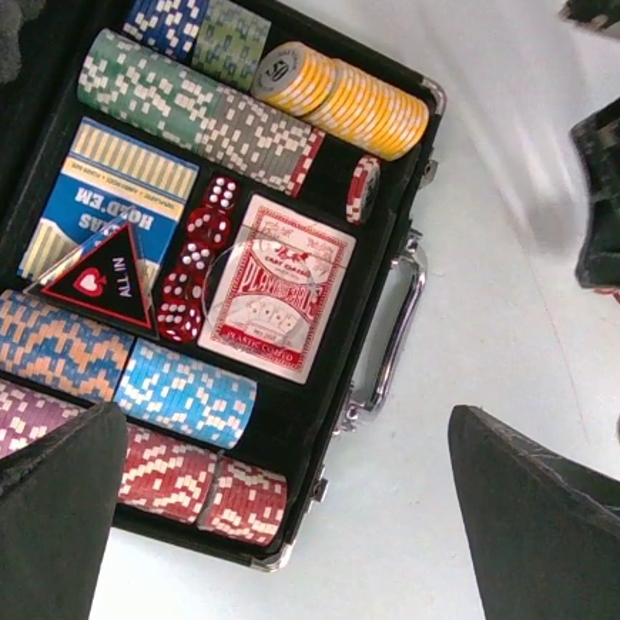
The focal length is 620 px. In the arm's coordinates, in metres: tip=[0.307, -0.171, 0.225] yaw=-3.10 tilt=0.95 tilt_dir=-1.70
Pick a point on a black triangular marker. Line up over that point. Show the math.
Black triangular marker: pixel (99, 285)
Where the gripper would land: (208, 393)
Gap right in the picture ≈ -0.055 m
Gap up in the picture ≈ 0.055 m
Picture right, in the arm's axes = (cos(yaw), sin(yaw)) = (cos(-3.10), sin(-3.10)) = (-0.999, -0.042)
Picture up, in the arm's axes = (-sin(yaw), cos(yaw)) = (0.042, -0.999)
Move = gap right × picture right + gap up × picture up = -0.055 × (-0.999, -0.042) + 0.055 × (0.042, -0.999) = (0.057, -0.053) m
Target = tip + move = (0.307, -0.171) + (0.057, -0.053) = (0.364, -0.224) m
Length of the move = √(0.057² + (-0.053)²) = 0.078 m
Already lined up (within 0.02 m)? 0.078 ≥ 0.02, so no
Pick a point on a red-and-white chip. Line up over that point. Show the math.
Red-and-white chip: pixel (247, 509)
Where the gripper would land: (208, 393)
Gap right in the picture ≈ 0.021 m
Gap up in the picture ≈ -0.060 m
Picture right, in the arm's axes = (cos(yaw), sin(yaw)) = (cos(-3.10), sin(-3.10)) = (-0.999, -0.042)
Picture up, in the arm's axes = (-sin(yaw), cos(yaw)) = (0.042, -0.999)
Move = gap right × picture right + gap up × picture up = 0.021 × (-0.999, -0.042) + (-0.060) × (0.042, -0.999) = (-0.023, 0.059) m
Target = tip + move = (0.307, -0.171) + (-0.023, 0.059) = (0.284, -0.112) m
Length of the move = √((-0.023)² + 0.059²) = 0.063 m
Already lined up (within 0.02 m)? 0.063 ≥ 0.02, so no
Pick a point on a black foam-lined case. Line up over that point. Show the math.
Black foam-lined case: pixel (12, 167)
Where the gripper would land: (208, 393)
Gap right in the picture ≈ -0.096 m
Gap up in the picture ≈ 0.112 m
Picture right, in the arm's axes = (cos(yaw), sin(yaw)) = (cos(-3.10), sin(-3.10)) = (-0.999, -0.042)
Picture up, in the arm's axes = (-sin(yaw), cos(yaw)) = (0.042, -0.999)
Move = gap right × picture right + gap up × picture up = -0.096 × (-0.999, -0.042) + 0.112 × (0.042, -0.999) = (0.101, -0.108) m
Target = tip + move = (0.307, -0.171) + (0.101, -0.108) = (0.408, -0.279) m
Length of the move = √(0.101² + (-0.108)²) = 0.148 m
Already lined up (within 0.02 m)? 0.148 ≥ 0.02, so no
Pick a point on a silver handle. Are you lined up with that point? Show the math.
Silver handle: pixel (409, 257)
Where the gripper would land: (208, 393)
Gap right in the picture ≈ 0.120 m
Gap up in the picture ≈ 0.078 m
Picture right, in the arm's axes = (cos(yaw), sin(yaw)) = (cos(-3.10), sin(-3.10)) = (-0.999, -0.042)
Picture up, in the arm's axes = (-sin(yaw), cos(yaw)) = (0.042, -0.999)
Move = gap right × picture right + gap up × picture up = 0.120 × (-0.999, -0.042) + 0.078 × (0.042, -0.999) = (-0.117, -0.083) m
Target = tip + move = (0.307, -0.171) + (-0.117, -0.083) = (0.190, -0.254) m
Length of the move = √((-0.117)² + (-0.083)²) = 0.143 m
Lined up (within 0.02 m)? 0.143 ≥ 0.02, so no
